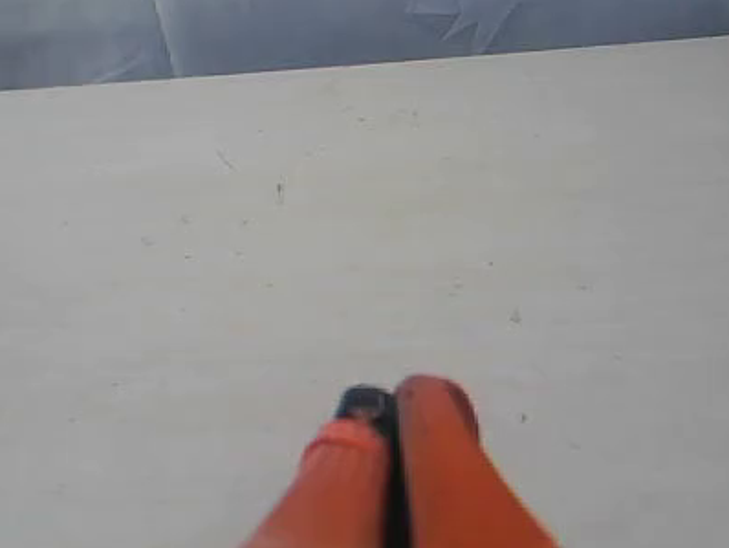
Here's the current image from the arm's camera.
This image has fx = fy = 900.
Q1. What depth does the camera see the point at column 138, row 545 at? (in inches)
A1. 13.6 in

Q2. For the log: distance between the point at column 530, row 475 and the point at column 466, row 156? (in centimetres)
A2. 25.5 cm

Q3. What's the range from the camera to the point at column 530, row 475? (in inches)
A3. 13.8 in

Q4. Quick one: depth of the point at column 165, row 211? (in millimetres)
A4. 541 mm

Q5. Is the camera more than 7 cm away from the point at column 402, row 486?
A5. yes

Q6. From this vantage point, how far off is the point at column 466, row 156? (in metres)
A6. 0.557 m

